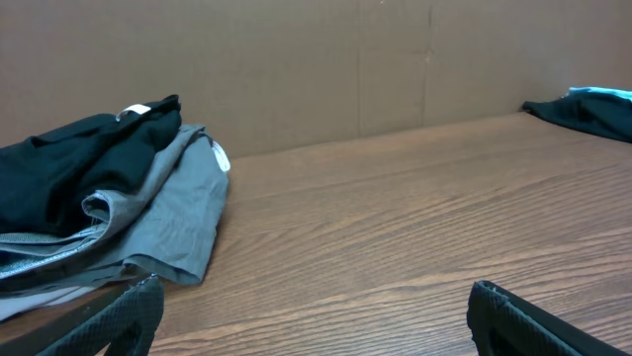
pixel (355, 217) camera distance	420 millimetres
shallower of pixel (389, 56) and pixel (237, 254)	pixel (237, 254)
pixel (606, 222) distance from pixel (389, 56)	417 millimetres
